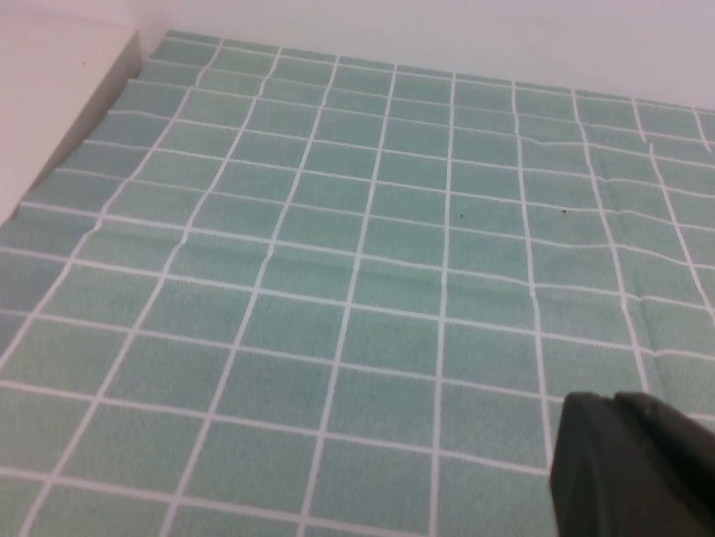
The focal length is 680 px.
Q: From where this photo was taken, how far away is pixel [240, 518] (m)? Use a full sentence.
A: The depth of pixel [240, 518] is 0.283 m.
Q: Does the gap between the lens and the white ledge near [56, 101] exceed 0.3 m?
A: Yes.
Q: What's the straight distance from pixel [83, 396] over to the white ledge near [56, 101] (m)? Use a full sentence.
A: The estimated distance from the white ledge near [56, 101] to pixel [83, 396] is 0.285 m.
